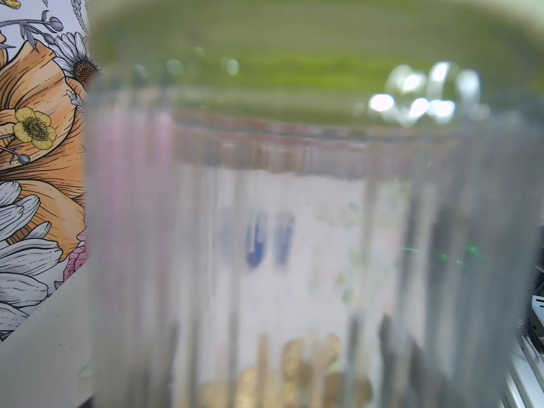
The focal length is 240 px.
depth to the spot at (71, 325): 42.6 centimetres
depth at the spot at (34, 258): 45.5 centimetres
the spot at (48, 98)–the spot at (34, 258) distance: 26.5 centimetres
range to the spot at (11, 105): 40.2 centimetres
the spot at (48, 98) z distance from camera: 44.6 centimetres
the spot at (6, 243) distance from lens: 41.7 centimetres
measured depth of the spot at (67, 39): 46.7 centimetres
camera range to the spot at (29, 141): 42.9 centimetres
